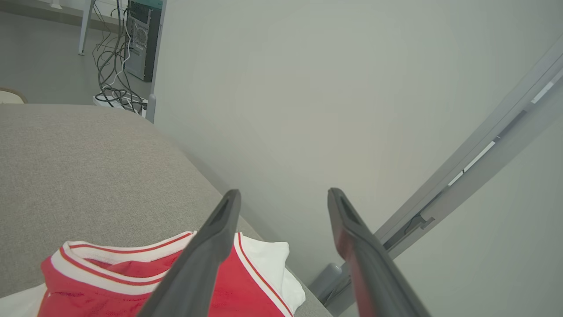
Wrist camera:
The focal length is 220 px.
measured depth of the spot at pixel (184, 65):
72.7 cm
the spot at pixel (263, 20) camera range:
52.7 cm
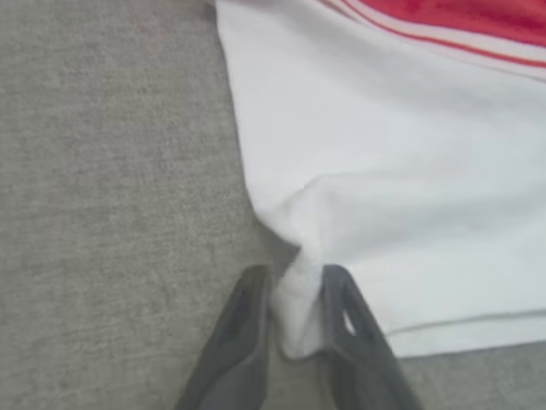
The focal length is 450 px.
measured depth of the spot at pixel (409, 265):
10.7 cm
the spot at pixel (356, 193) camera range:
10.7 cm
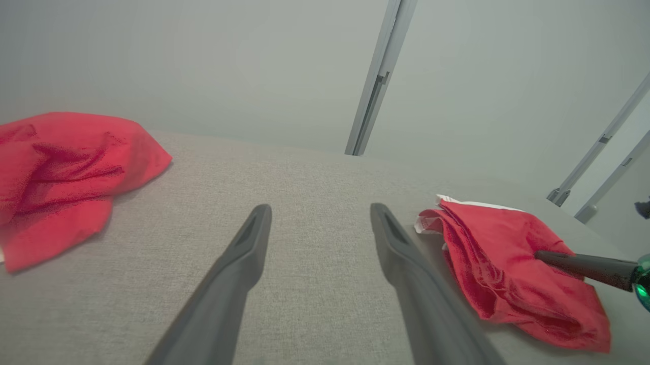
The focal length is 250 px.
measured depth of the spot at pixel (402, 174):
45.1 cm
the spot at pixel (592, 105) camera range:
82.9 cm
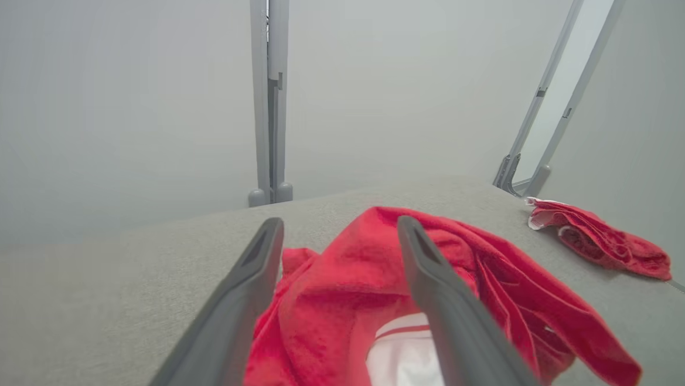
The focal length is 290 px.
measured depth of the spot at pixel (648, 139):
76.2 cm
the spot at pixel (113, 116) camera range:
47.0 cm
